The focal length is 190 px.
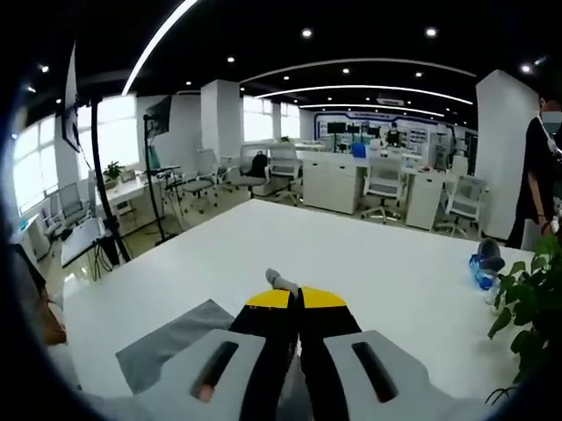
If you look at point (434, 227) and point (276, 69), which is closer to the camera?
point (434, 227)

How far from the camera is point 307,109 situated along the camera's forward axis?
5.931 metres

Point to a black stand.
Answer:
(101, 185)

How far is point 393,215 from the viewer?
2.415 m

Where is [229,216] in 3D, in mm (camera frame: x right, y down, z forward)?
(-302, 55, 884)

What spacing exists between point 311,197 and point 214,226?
2123 millimetres

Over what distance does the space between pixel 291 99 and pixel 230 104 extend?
268.2 centimetres

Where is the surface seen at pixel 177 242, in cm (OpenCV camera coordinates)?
(-45.9, 15.3, 64.5)

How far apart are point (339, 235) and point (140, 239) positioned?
8.697ft

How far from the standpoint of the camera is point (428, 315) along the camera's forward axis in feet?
1.003

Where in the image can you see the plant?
(527, 303)

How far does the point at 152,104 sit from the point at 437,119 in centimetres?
866.8

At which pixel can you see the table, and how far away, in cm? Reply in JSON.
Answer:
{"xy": [378, 263], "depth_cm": 52.8}

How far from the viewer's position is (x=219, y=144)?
3.808 metres

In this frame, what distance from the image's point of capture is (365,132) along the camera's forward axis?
5.126m

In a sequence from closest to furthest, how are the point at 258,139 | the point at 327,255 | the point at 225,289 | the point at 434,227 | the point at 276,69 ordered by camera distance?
the point at 225,289 → the point at 327,255 → the point at 434,227 → the point at 276,69 → the point at 258,139

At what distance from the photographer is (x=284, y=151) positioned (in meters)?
2.736

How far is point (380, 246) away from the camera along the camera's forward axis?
2.009 ft

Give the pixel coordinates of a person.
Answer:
(537, 171)

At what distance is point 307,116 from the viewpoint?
615.0cm
